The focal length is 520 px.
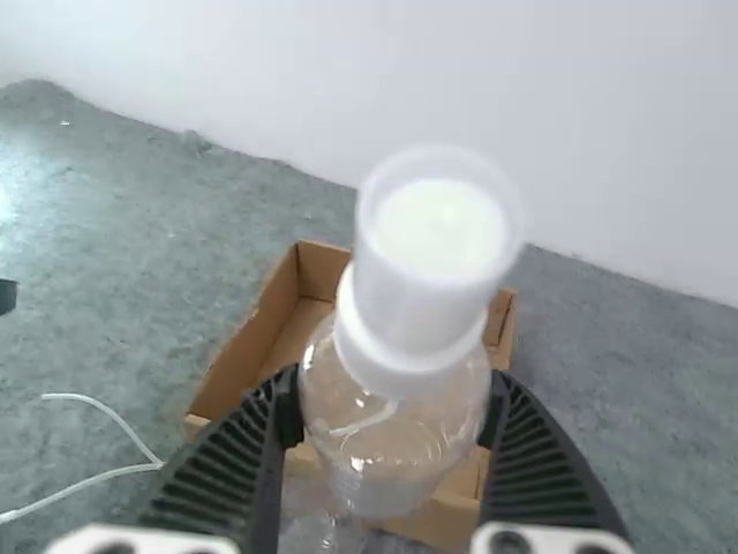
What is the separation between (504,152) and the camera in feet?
1.768

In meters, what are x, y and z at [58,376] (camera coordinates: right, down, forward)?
(-0.238, 0.073, 0.386)

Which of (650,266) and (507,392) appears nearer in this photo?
(507,392)

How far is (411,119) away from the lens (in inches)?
21.82

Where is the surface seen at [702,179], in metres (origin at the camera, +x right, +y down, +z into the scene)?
(0.299, -0.091, 0.482)

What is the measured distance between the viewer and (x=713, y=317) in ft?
1.678

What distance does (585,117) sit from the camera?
0.488 meters

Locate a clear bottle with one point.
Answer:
(398, 443)

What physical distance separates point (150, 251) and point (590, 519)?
48.0 centimetres

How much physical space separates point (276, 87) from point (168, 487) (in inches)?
22.33

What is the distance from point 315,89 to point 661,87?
1.119ft

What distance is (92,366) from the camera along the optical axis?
1.302 ft

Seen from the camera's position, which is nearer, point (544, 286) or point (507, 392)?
point (507, 392)

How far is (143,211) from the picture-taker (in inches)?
20.73

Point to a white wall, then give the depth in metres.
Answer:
(461, 94), 0.518 metres

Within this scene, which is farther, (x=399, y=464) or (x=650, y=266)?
(x=650, y=266)

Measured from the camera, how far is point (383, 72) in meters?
0.534

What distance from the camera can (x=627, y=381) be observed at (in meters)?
0.454

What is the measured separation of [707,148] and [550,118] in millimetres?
138
